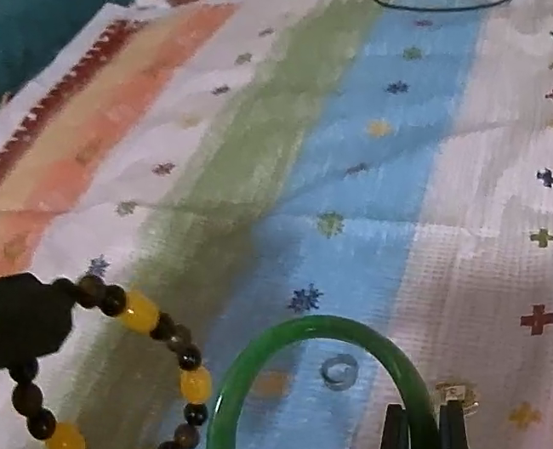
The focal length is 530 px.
- The spot at (167, 122) and the spot at (255, 220): which is further from the camera?
- the spot at (167, 122)
- The spot at (308, 245) and the spot at (92, 94): which is further from the camera?
- the spot at (92, 94)
- The spot at (350, 384) and the spot at (395, 242): which is further from the camera?
- the spot at (395, 242)
- Find the depth of the spot at (414, 53).
- 486 mm
